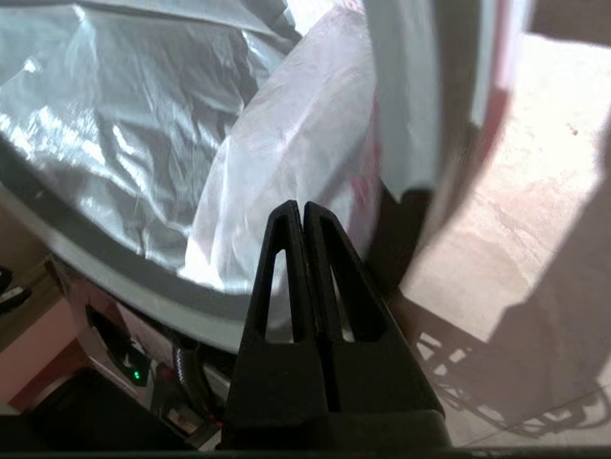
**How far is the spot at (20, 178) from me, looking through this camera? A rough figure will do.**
20 centimeters

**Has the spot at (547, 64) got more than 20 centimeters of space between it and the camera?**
yes

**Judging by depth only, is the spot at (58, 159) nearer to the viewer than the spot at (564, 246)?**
yes

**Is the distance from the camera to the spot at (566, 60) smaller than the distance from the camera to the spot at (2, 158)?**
no

